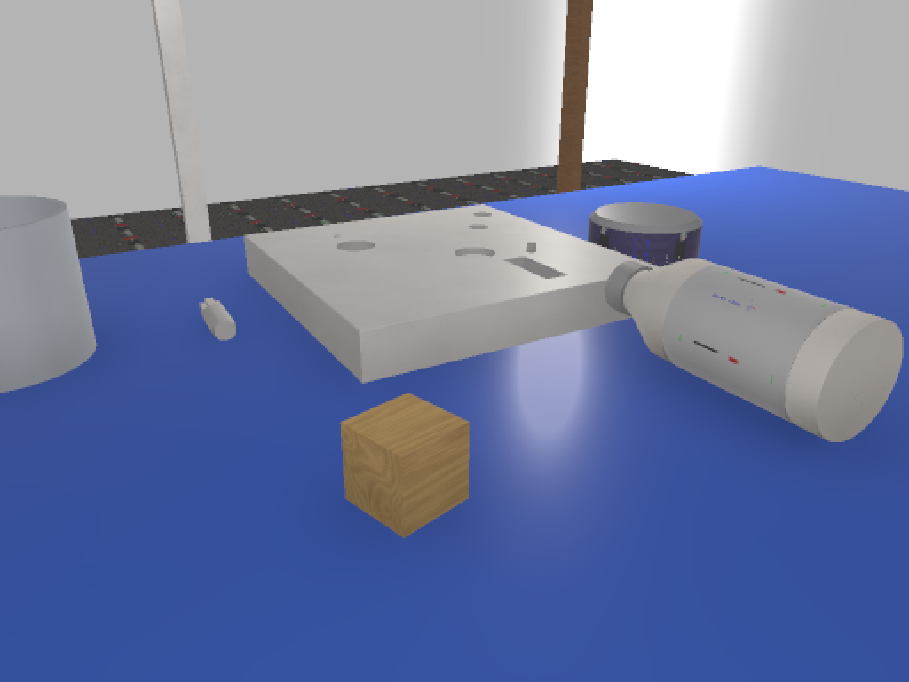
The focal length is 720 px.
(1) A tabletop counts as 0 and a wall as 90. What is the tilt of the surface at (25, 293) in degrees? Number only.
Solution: 90
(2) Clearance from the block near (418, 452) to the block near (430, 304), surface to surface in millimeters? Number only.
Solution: 80
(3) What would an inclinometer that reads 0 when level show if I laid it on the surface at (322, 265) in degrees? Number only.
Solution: 0
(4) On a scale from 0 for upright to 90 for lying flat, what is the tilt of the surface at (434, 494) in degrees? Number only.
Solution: 0
